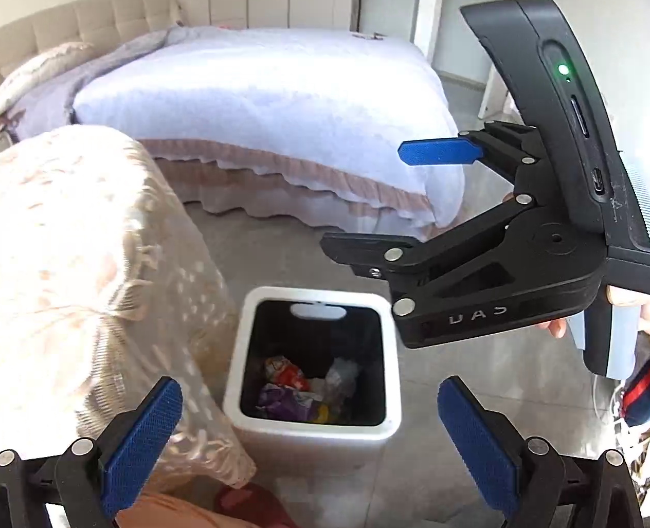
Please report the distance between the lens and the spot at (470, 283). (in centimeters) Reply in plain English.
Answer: Judging by eye, the spot at (470, 283) is 10 cm from the camera.
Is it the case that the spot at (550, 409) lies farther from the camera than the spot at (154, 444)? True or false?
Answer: true
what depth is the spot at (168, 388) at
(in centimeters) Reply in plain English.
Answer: Relative to the camera, the spot at (168, 388) sits at a depth of 9 cm.
